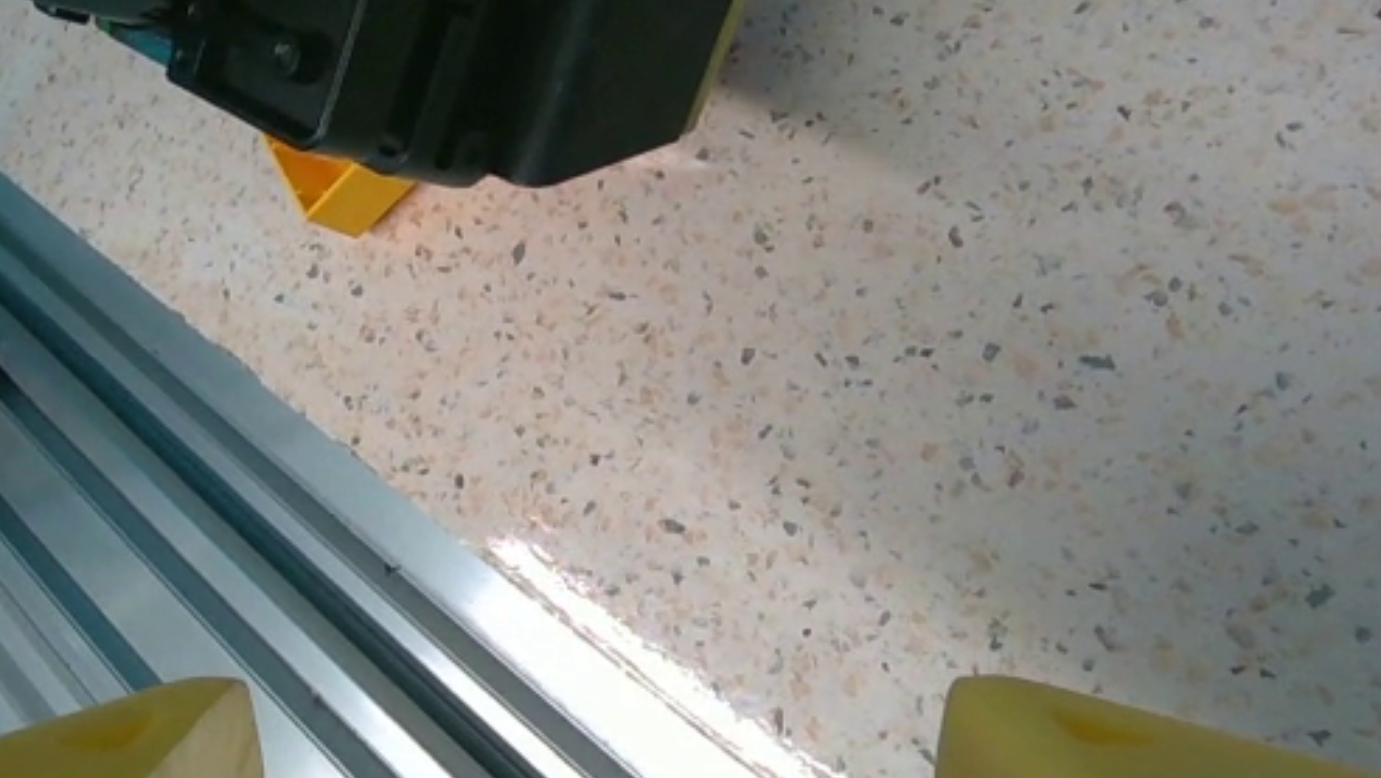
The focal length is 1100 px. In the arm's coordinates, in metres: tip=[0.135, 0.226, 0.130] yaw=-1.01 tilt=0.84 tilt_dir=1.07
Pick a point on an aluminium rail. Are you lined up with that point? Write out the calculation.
Aluminium rail: at (239, 622)
Where the gripper would land if it went straight down: (923, 660)
Offset right in the image ~ -0.169 m
Offset up in the image ~ 0.008 m
Image right, in the arm's axes = (cos(yaw), sin(yaw)) = (cos(-1.01), sin(-1.01)) = (0.532, -0.847)
Image up, in the arm's axes = (-sin(yaw), cos(yaw)) = (0.847, 0.532)
Move = offset right * image right + offset up * image up = -0.169 * (0.532, -0.847) + 0.008 * (0.847, 0.532) = (-0.083, 0.147) m
New position = tip + move = (0.135, 0.226) + (-0.083, 0.147) = (0.052, 0.373) m
Distance to move = sqrt((-0.083)**2 + 0.147**2) = 0.169 m
Lined up (within 0.02 m)? 0.169 >= 0.02, so no
